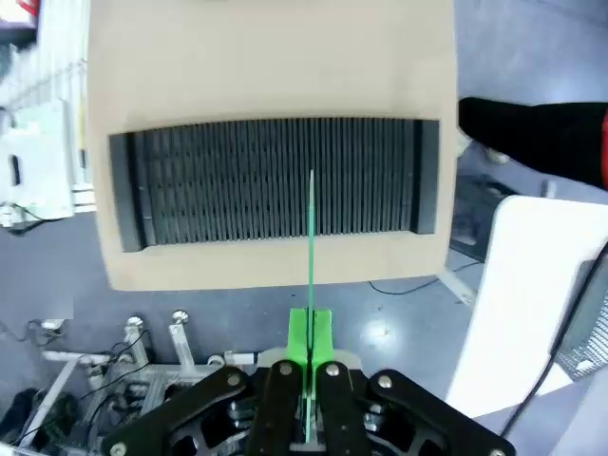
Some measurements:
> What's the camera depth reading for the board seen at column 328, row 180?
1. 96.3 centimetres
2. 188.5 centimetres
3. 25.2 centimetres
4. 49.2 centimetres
4
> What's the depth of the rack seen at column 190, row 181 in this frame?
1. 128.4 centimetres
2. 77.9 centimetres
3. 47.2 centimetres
3
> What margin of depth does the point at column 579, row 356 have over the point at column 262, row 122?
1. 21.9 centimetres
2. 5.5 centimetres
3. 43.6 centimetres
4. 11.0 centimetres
1
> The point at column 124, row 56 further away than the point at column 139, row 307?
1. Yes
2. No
2
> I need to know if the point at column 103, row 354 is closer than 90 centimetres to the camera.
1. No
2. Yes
1
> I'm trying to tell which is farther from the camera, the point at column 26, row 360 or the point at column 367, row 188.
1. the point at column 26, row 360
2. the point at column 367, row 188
1
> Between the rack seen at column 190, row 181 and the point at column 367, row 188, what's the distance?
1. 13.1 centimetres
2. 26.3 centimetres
2
